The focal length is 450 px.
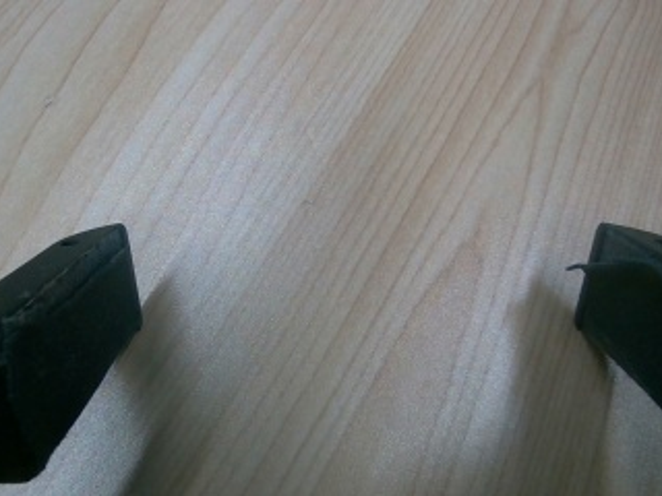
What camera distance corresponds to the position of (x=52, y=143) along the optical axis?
112 millimetres

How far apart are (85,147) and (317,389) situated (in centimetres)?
8.2

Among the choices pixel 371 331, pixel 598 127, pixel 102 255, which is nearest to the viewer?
pixel 102 255

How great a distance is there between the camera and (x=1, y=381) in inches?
2.07

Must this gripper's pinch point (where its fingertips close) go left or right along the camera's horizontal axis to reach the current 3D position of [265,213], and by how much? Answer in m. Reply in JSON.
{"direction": "left", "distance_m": 0.024}

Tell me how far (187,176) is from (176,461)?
0.06 meters

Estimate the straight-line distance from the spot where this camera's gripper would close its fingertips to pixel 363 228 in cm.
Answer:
1.0

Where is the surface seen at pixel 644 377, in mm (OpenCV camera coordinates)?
(51, 21, 73)

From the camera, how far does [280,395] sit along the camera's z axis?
0.09 metres

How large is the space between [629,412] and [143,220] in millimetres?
112

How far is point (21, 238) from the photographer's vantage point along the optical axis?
0.10 meters

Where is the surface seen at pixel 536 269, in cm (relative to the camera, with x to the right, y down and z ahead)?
(4.6, 0.5, 10.1)

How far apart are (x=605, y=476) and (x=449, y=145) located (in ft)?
0.26

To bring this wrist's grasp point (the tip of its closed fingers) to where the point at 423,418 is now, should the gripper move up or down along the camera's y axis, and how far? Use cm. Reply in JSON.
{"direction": "down", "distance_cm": 3.2}

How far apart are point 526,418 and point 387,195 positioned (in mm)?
56

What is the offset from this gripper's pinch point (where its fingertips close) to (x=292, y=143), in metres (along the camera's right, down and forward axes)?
(-0.018, -0.028, 0.001)

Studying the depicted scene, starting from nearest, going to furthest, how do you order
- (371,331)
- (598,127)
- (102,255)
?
(102,255) < (371,331) < (598,127)

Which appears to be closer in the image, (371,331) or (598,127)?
(371,331)

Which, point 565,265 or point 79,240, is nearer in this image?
point 79,240

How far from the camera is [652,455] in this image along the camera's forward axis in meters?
0.09

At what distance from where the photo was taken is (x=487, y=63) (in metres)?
0.12

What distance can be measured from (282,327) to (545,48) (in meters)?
0.11

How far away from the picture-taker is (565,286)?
0.328 feet

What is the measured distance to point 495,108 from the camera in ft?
0.39

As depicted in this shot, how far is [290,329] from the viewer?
9.5 centimetres

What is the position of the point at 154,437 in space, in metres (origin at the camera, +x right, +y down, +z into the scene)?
(-0.035, 0.037, 0.087)

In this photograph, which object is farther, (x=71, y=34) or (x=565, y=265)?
(x=71, y=34)
